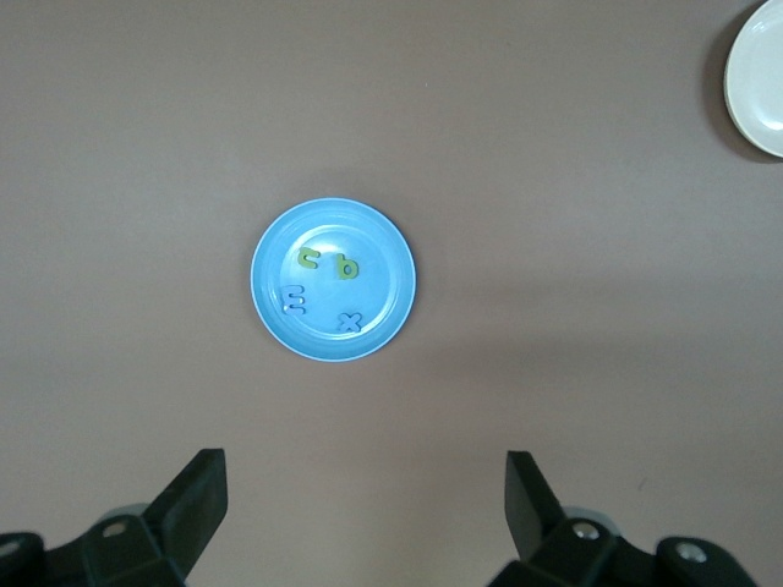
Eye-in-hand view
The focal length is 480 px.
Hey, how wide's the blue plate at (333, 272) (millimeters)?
About 199 millimeters, judging by the image.

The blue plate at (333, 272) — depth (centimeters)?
That's 59.4 centimeters.

